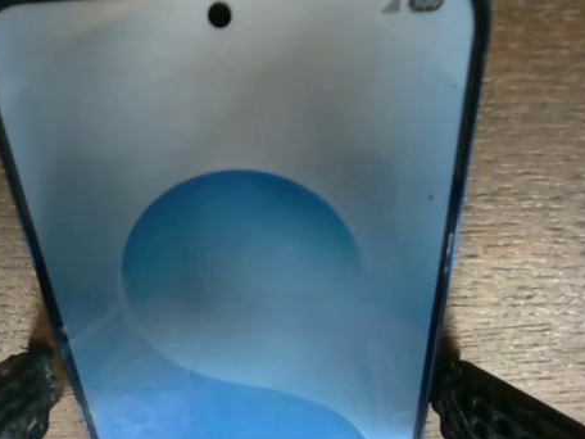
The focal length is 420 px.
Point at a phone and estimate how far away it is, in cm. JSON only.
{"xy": [232, 134], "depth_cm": 6.8}
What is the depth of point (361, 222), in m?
0.074
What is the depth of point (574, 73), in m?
0.072
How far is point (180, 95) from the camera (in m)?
0.066
